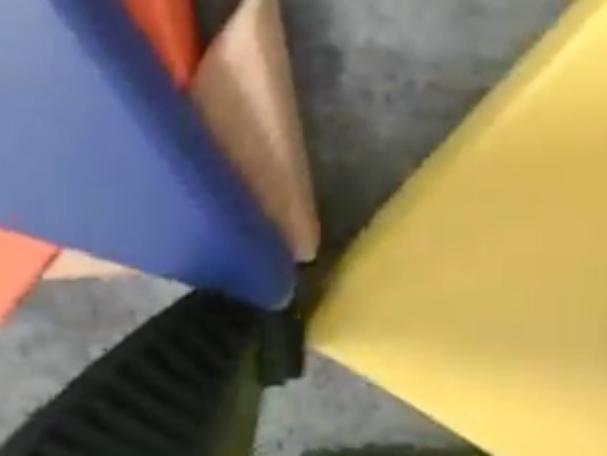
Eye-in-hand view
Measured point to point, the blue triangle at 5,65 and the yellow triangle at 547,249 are 6.4 centimetres apart.
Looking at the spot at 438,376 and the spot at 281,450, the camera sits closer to the spot at 438,376.
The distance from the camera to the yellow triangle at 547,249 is 10.9 centimetres.
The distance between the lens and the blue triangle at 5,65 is 9.5 centimetres.
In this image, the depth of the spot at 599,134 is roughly 9.9 centimetres.
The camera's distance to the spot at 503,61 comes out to 10.0 centimetres.
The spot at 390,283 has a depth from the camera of 11.6 centimetres.
